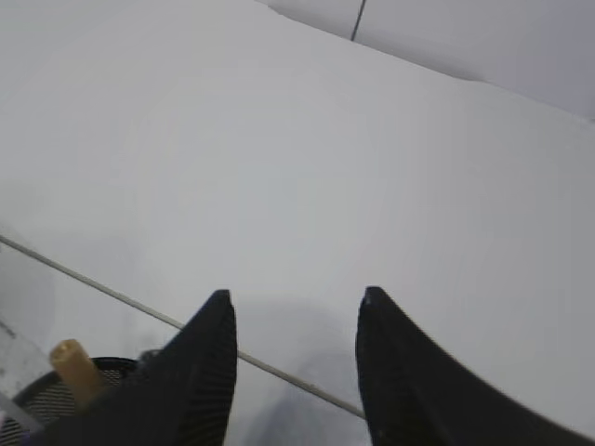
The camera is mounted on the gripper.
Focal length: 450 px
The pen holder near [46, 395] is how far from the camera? roughly 19.2 centimeters
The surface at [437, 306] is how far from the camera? roughly 38.6 centimeters
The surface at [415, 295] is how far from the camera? roughly 39.0 centimeters
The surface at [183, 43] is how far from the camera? roughly 64.8 centimeters
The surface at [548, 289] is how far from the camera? roughly 41.9 centimeters
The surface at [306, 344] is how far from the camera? roughly 33.9 centimeters
